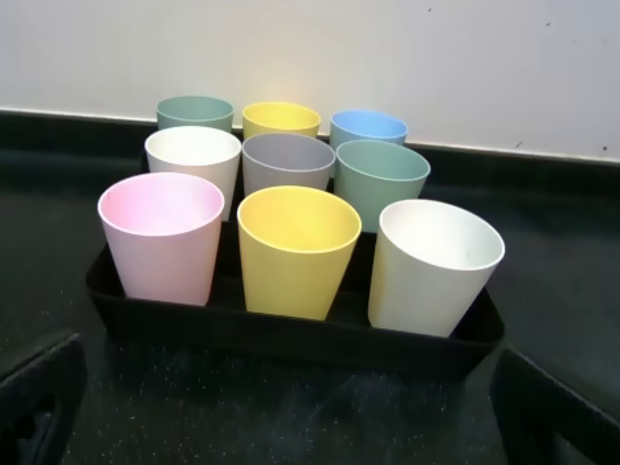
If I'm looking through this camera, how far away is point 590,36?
It's roughly 452mm from the lens.
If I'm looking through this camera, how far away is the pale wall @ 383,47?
It's roughly 438mm from the lens.
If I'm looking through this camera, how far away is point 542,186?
It's roughly 527mm from the lens.
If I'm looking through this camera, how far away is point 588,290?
It's roughly 387mm from the lens.
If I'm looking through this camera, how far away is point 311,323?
It's roughly 249mm from the lens.
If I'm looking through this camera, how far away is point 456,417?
It's roughly 256mm from the lens.
